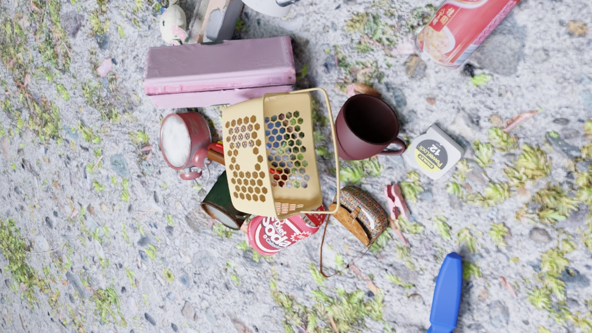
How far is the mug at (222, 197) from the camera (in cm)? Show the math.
Opposite edges: (210, 189), (248, 215)
True span ~ 8.3 cm
Span in pixels = sqrt((248 - 210)**2 + (215 - 189)**2) = 46 px
Focal length ~ 560 px
Distance = focal length * true span / span in pixels = 560 * 8.3 / 46 = 101.0 cm
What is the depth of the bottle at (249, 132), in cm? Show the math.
Opposite edges: (224, 133), (282, 135)
True span ~ 10.2 cm
Span in pixels = sqrt((282 - 224)**2 + (135 - 133)**2) = 58 px
Distance = focal length * true span / span in pixels = 560 * 10.2 / 58 = 98.5 cm
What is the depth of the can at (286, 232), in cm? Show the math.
Opposite edges: (247, 225), (324, 221)
True span ~ 13.3 cm
Span in pixels = sqrt((324 - 247)**2 + (225 - 221)**2) = 77 px
Distance = focal length * true span / span in pixels = 560 * 13.3 / 77 = 96.7 cm
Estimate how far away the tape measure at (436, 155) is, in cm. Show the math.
Opposite edges: (415, 137), (451, 168)
True span ~ 6.5 cm
Span in pixels = sqrt((451 - 415)**2 + (168 - 137)**2) = 48 px
Distance = focal length * true span / span in pixels = 560 * 6.5 / 48 = 75.8 cm
